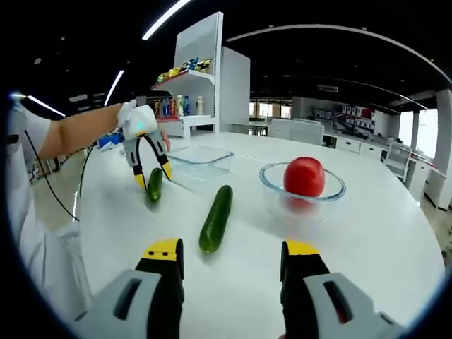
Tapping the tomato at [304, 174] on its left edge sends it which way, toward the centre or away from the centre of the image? Away from the centre
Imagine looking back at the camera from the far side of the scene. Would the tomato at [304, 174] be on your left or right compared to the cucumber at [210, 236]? Left
